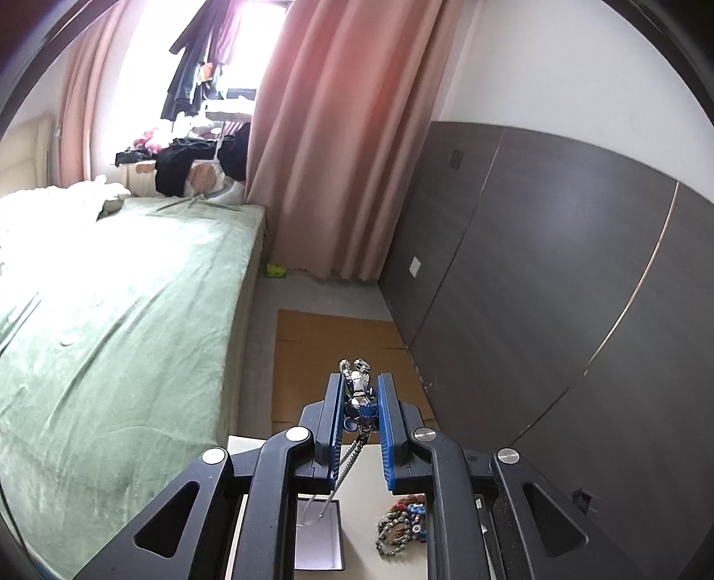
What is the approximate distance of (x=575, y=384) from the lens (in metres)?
0.528

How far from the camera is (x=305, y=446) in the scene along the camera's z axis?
74 millimetres

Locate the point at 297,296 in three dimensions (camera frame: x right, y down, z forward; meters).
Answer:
(-0.359, -0.080, 1.574)

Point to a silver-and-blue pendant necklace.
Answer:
(359, 393)

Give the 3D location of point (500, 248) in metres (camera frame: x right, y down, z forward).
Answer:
(0.496, -0.217, 0.859)

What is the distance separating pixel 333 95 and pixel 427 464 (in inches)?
61.29

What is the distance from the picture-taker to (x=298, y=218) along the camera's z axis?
151.0cm

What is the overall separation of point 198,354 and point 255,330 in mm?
740

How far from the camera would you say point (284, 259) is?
1.671 metres

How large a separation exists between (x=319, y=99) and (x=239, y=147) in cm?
51.3

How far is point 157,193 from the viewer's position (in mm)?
1212

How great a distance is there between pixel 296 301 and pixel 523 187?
4.138 feet

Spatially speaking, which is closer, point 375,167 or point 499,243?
point 499,243

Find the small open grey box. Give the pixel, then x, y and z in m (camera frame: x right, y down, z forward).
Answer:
(318, 541), at (-0.062, 0.350, 0.303)

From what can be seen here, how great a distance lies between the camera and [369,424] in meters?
0.104

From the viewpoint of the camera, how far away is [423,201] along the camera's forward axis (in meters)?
1.411

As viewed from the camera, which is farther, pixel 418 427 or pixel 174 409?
pixel 174 409

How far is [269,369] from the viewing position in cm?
110.2

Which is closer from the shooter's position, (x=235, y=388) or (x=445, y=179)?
(x=235, y=388)
